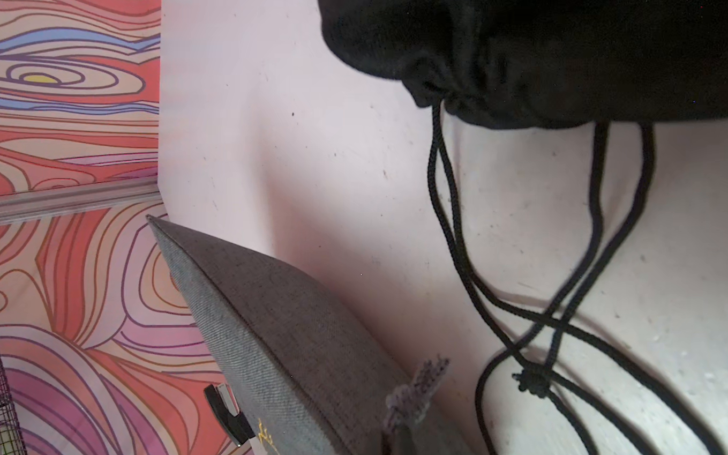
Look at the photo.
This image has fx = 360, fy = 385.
The surface at <254, 117> — depth?
a. 0.151 meters
b. 0.316 meters
b

The surface at <30, 94> is further than the surface at <517, 34> by how much?
a. 0.464 meters
b. 0.300 meters
a

Is distance camera to the surface at <127, 180> smaller than 0.4 meters?
a. Yes
b. No
b

The surface at <179, 410> and the surface at <605, 429>: which of them is farther from the lens?
a. the surface at <605, 429>
b. the surface at <179, 410>
b

Estimate how far from the lens the surface at <25, 311> is.
a. 0.651 meters
b. 2.117 meters
c. 1.174 meters
d. 3.817 meters
a

How far is it from the surface at <254, 117> over to the surface at <25, 311>?
a. 2.791 meters
b. 0.621 meters
c. 1.316 meters
d. 0.293 meters
b

